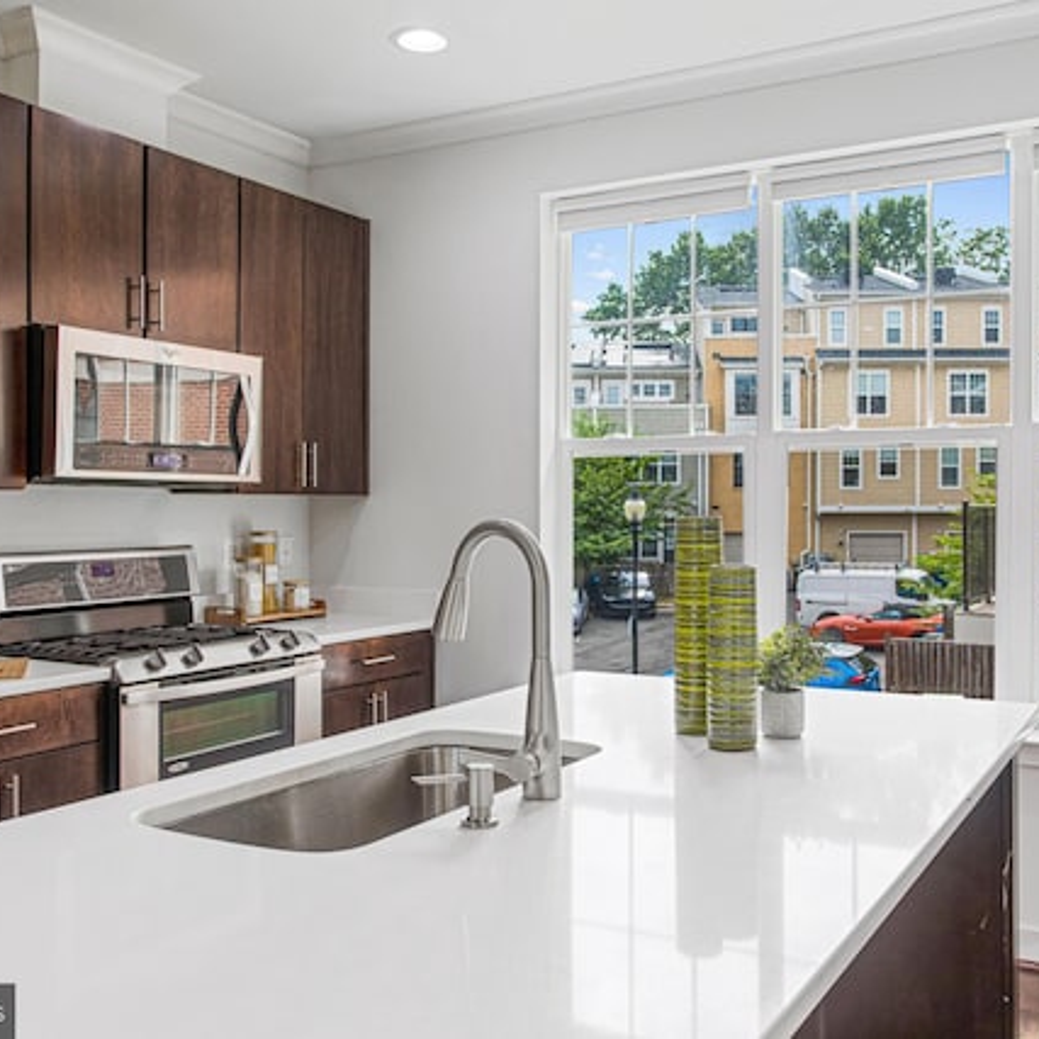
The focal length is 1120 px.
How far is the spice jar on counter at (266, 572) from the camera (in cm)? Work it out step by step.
Endpoints: (261, 529), (265, 614)
Actual size ≈ 31.7 cm
Size in the image = sqrt((265 - 261)^2 + (614 - 529)^2) = 85 px
Depth = focal length * actual size / size in the image = 1120 * 31.7 / 85 = 417.7 cm
